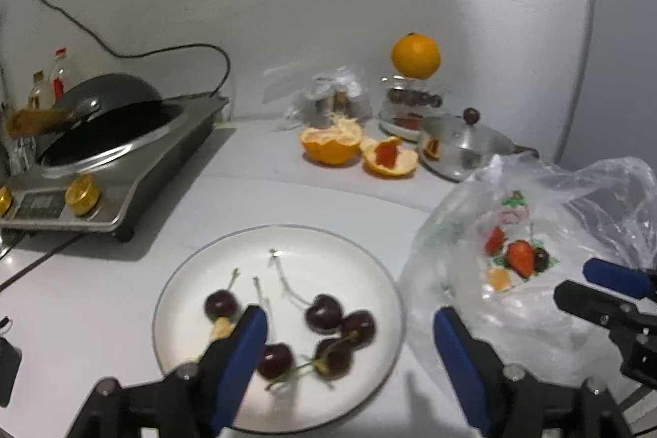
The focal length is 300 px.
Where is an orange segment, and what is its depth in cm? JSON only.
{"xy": [332, 145], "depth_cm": 41.5}
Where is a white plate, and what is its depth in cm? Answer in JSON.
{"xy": [319, 261], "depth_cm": 26.4}
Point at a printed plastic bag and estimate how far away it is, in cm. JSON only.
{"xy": [598, 209], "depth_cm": 30.3}
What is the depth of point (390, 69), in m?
0.612
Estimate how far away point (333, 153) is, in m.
0.428
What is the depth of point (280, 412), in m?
0.162
